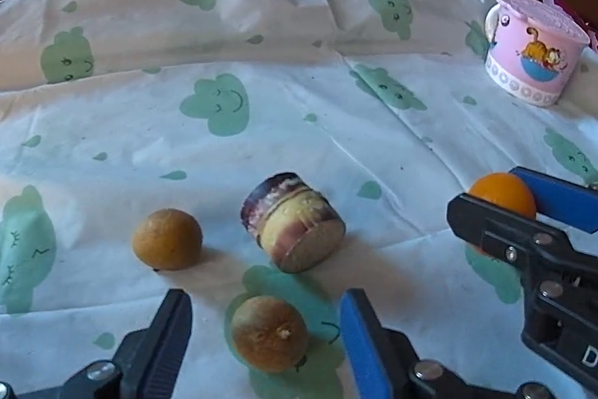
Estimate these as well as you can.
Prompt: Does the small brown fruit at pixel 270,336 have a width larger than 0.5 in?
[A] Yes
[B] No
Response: A

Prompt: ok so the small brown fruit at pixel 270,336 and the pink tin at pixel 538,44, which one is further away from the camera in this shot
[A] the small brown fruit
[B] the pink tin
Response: B

